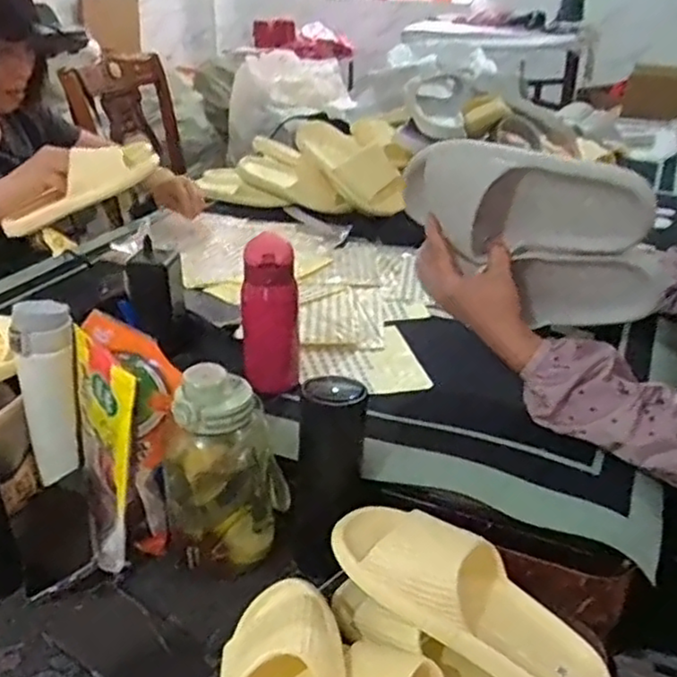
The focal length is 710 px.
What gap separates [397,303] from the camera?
106.9cm

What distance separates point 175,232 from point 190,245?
3.6 centimetres

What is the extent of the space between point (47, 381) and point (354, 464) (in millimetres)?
349

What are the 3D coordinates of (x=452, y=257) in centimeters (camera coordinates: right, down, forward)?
(12.3, -8.7, 76.3)

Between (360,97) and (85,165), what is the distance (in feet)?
3.985

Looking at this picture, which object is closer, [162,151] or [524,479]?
[524,479]

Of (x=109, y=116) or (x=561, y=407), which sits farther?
(x=109, y=116)

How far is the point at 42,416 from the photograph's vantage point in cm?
79.3

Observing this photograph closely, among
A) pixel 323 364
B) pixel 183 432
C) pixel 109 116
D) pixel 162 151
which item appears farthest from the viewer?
pixel 162 151

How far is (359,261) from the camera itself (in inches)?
48.00

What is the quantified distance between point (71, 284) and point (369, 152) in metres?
0.613

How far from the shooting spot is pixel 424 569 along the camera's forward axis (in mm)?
581

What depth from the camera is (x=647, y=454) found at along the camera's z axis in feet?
2.235

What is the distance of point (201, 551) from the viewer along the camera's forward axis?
731mm

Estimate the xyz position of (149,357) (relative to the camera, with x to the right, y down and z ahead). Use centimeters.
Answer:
(-20.4, 2.1, 76.3)

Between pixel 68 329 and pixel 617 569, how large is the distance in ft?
1.970

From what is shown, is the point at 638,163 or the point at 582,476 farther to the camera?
the point at 638,163

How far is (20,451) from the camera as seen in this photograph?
0.812m

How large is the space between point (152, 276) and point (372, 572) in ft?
1.549

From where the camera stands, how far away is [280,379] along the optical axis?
83.2cm

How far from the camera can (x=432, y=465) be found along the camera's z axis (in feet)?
2.297

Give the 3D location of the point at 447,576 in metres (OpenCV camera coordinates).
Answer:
(0.089, 0.194, 0.571)

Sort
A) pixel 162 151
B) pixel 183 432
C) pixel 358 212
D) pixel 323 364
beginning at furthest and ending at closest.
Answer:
pixel 162 151, pixel 358 212, pixel 323 364, pixel 183 432
